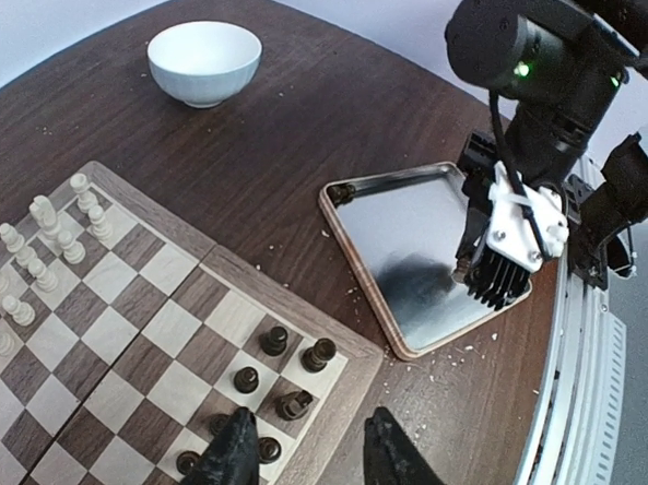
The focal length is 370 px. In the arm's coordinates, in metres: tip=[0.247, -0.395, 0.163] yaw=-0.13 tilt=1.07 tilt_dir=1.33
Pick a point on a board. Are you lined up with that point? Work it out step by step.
Board: at (113, 383)
Where the gripper would land if lowered straight down: (272, 445)
Error right in the image ≈ -0.099 m
Error up in the image ≈ 0.025 m
Image right, in the arm's axes = (cos(yaw), sin(yaw)) = (cos(-0.13), sin(-0.13)) = (0.992, -0.130)
Image up, in the arm's axes = (-sin(yaw), cos(yaw)) = (0.130, 0.992)
Move = error right × image right + error up × image up = -0.099 × (0.992, -0.130) + 0.025 × (0.130, 0.992) = (-0.095, 0.038) m
Goal = tip + move = (0.247, -0.395) + (-0.095, 0.038) = (0.152, -0.357) m
Distance to move = √((-0.095)² + 0.038²) = 0.102 m
Lined up (within 0.02 m)? 0.102 ≥ 0.02, so no
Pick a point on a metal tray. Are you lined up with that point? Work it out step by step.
Metal tray: at (397, 223)
Where the gripper would land if lowered straight down: (272, 445)
Error right in the image ≈ 0.109 m
Error up in the image ≈ 0.195 m
Image right, in the arm's axes = (cos(yaw), sin(yaw)) = (cos(-0.13), sin(-0.13)) = (0.992, -0.130)
Image up, in the arm's axes = (-sin(yaw), cos(yaw)) = (0.130, 0.992)
Move = error right × image right + error up × image up = 0.109 × (0.992, -0.130) + 0.195 × (0.130, 0.992) = (0.133, 0.179) m
Goal = tip + move = (0.247, -0.395) + (0.133, 0.179) = (0.380, -0.216) m
Distance to move = √(0.133² + 0.179²) = 0.223 m
Lined up (within 0.02 m)? 0.223 ≥ 0.02, so no
